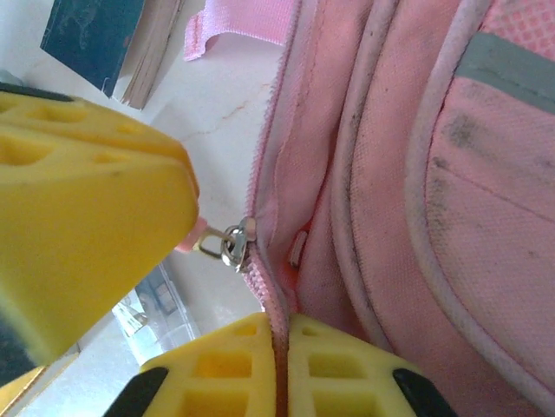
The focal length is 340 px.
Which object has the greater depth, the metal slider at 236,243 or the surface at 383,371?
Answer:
the metal slider at 236,243
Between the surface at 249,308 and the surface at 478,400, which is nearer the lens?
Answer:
the surface at 478,400
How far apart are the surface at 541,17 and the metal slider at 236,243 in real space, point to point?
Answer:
10.2 cm
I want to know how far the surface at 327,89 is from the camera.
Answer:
10.9 cm
